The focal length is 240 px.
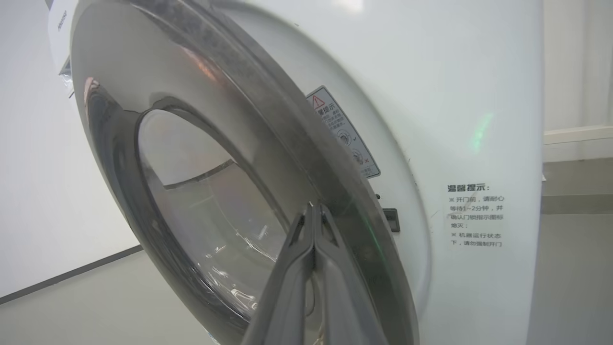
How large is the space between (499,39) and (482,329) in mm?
165

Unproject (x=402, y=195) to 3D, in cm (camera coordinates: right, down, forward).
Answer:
(5.8, 1.4, 14.0)

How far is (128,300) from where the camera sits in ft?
3.029

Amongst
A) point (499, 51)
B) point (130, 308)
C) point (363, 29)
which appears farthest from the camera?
point (130, 308)

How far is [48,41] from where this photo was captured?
0.291 m

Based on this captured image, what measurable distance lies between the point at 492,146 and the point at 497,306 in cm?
9.8

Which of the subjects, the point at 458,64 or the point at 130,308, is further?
the point at 130,308

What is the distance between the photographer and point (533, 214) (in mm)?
108

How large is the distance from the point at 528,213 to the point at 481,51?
0.262ft

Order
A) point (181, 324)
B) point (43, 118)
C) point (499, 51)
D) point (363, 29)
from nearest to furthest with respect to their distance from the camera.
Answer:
point (499, 51)
point (363, 29)
point (181, 324)
point (43, 118)

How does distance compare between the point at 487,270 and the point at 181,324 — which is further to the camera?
the point at 181,324

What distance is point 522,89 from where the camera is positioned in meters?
0.092

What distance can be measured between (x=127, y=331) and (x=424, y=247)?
1.035m

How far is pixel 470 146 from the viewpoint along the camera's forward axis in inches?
4.33

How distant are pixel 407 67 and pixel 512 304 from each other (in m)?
0.144

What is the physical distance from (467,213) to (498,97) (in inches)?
2.34

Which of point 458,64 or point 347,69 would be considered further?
point 347,69

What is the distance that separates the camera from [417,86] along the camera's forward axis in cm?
11.1

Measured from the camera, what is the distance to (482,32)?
0.087 meters

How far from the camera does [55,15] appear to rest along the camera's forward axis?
26.0 centimetres

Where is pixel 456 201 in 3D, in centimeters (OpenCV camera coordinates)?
(8.0, 1.5, 12.2)

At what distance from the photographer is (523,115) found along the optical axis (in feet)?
0.315

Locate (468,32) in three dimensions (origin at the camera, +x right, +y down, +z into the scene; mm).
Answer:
(65, -56, 91)
